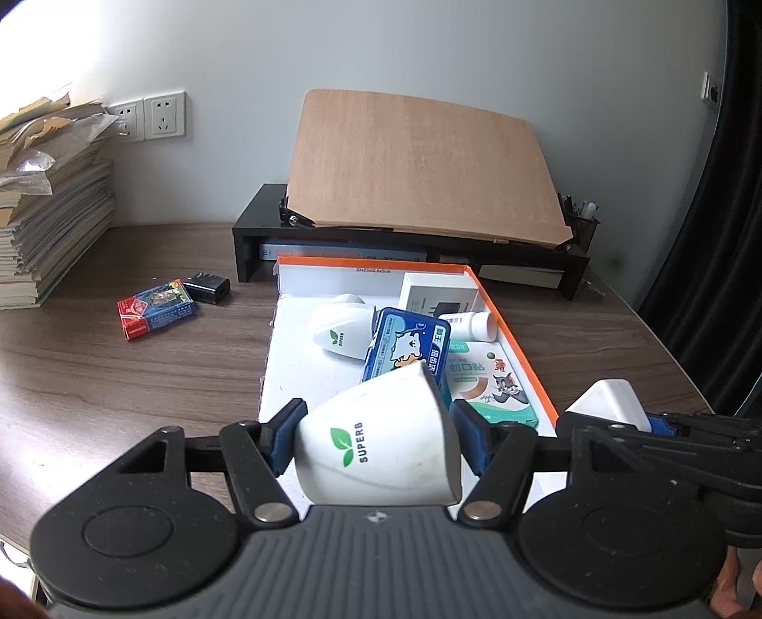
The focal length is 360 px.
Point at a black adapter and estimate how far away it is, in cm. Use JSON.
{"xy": [207, 287], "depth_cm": 38.0}
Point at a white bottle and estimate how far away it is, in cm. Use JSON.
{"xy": [469, 324], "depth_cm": 33.8}
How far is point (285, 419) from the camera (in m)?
0.12
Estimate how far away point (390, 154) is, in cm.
44.6
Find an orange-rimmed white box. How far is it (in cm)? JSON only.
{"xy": [309, 381], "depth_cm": 31.2}
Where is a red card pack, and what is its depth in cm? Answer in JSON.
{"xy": [157, 310], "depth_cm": 33.9}
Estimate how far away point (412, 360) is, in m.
0.27
